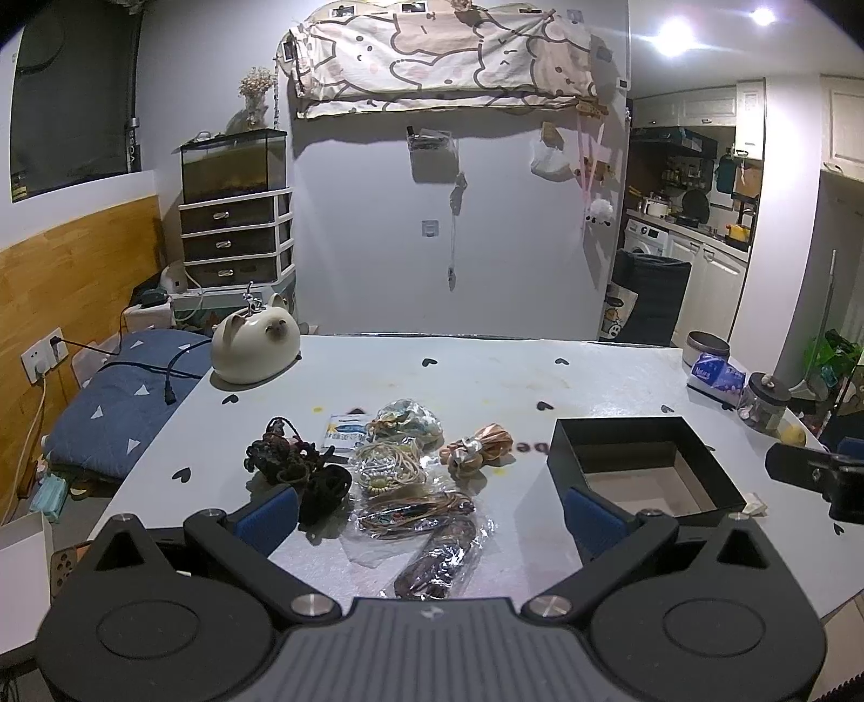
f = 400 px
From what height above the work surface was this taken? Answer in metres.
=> 0.345 m
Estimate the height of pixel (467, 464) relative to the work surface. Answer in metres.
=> 0.029 m
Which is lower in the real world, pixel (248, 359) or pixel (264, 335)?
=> Pixel (248, 359)
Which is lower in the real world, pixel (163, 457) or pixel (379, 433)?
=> Pixel (163, 457)
